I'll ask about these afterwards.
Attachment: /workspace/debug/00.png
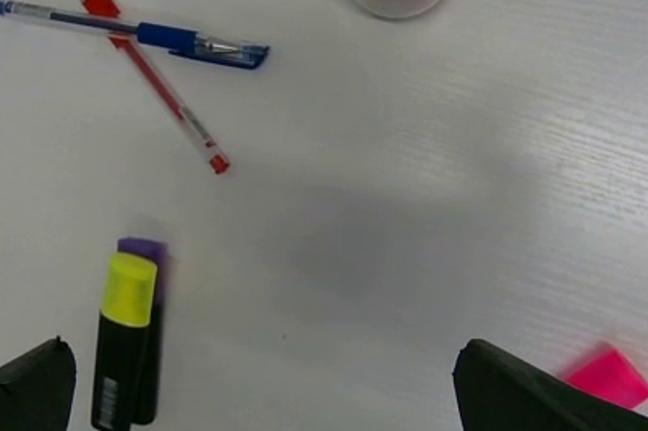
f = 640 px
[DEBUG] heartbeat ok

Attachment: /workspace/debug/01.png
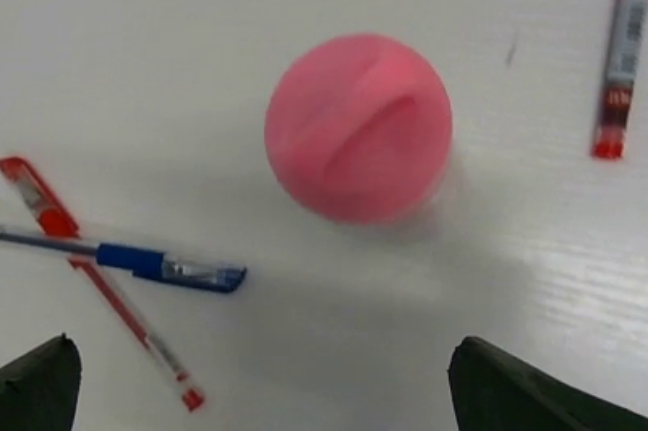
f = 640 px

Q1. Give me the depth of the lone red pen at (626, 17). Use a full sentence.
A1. The distance between the lens and the lone red pen at (626, 17) is 0.227m.

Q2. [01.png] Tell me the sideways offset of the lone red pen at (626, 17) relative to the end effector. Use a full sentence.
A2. For the fingers to line up with the lone red pen at (626, 17), the hand should shift 0.130m to the right.

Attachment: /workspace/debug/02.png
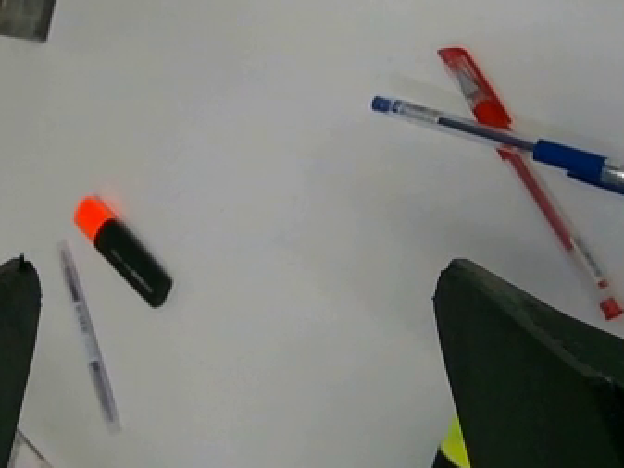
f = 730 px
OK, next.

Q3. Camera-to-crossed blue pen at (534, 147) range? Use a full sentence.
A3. Seen from the camera, the crossed blue pen at (534, 147) lies at a depth of 0.327m.

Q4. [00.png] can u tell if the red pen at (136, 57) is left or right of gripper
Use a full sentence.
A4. Relative to the end effector, the red pen at (136, 57) falls on the left.

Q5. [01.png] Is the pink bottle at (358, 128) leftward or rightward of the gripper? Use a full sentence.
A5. Compared with the jaws, the pink bottle at (358, 128) is off to the right.

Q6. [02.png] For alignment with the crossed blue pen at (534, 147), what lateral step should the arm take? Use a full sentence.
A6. Measured left/right from the fingertips, the crossed blue pen at (534, 147) sits 0.132m to the right.

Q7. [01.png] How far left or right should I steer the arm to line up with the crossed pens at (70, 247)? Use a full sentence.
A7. The lateral shift required before the jaws line up with the crossed pens at (70, 247) is 0.087m to the left.

